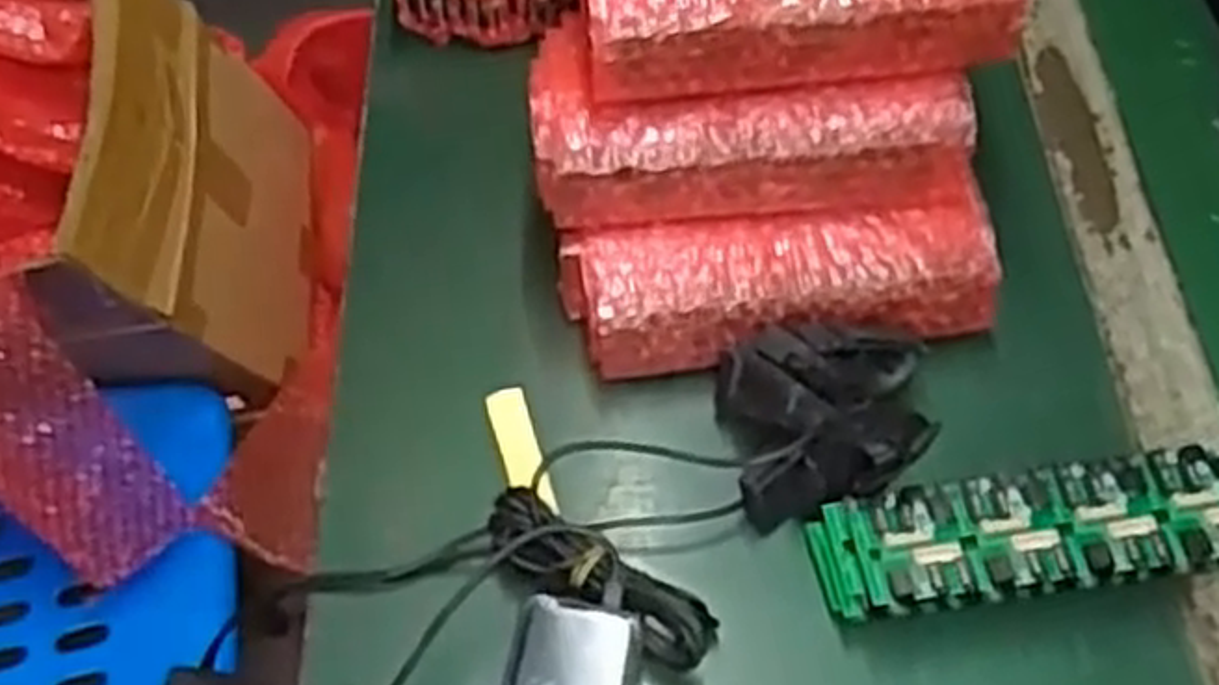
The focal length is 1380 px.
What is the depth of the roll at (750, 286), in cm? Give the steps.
Endpoints: (565, 308), (999, 256)
Physical size ≈ 22.0 cm
Size in pixels = √((999 − 565)² + (308 − 256)²) = 437 px
Distance from the camera = focal length × physical size ÷ size in pixels = 1380 × 22.0 ÷ 437 = 69.5 cm
